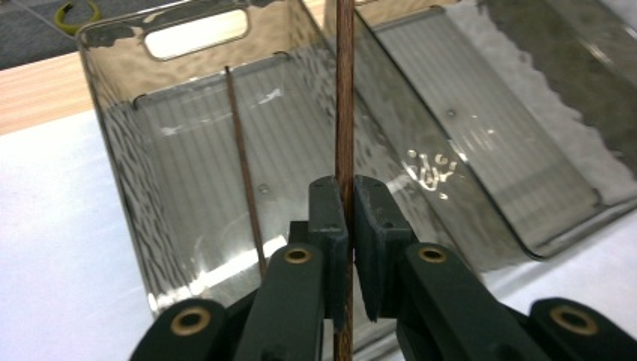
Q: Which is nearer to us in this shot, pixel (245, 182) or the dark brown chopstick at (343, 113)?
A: The dark brown chopstick at (343, 113)
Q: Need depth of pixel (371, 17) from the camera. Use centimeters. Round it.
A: Around 33 centimeters
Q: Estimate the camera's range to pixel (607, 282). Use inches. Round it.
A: Around 10 inches
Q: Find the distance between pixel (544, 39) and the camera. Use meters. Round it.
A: Around 0.27 meters
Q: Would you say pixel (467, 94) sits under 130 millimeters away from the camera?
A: No
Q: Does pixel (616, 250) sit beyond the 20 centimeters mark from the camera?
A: Yes
